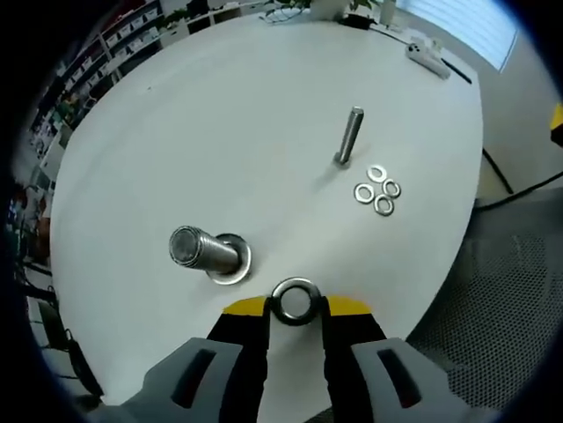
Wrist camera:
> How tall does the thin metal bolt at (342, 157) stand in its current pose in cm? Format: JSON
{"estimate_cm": 6.1}
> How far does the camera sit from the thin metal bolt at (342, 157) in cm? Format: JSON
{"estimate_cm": 15.2}
